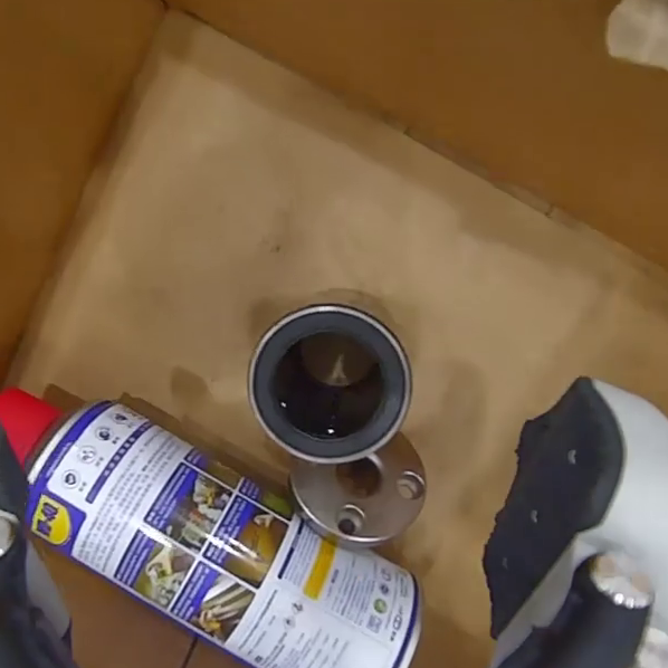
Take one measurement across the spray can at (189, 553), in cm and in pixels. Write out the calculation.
Real size ≈ 5.8 cm
Endpoints: (158, 608), (236, 472)
Size in the image = √((236 − 158)² + (608 − 472)²) = 157 px
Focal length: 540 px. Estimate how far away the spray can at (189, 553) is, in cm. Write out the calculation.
Depth = focal length × real size ÷ size in the image = 540 × 5.8 ÷ 157 = 19.9 cm
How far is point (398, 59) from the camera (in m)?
0.15
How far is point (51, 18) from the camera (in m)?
0.16
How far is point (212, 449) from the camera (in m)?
0.25
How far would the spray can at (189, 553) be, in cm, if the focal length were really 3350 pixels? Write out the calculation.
Depth = focal length × real size ÷ size in the image = 3350 × 5.8 ÷ 157 = 123.8 cm
